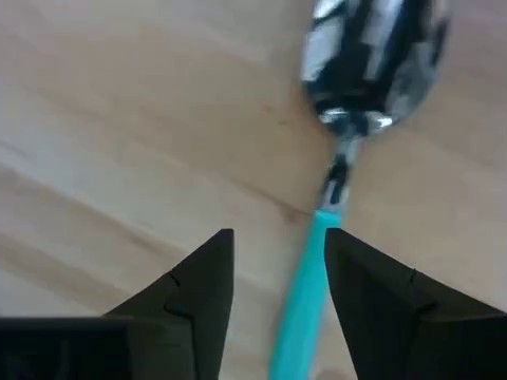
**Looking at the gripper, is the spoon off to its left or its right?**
right

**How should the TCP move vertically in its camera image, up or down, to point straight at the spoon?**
up

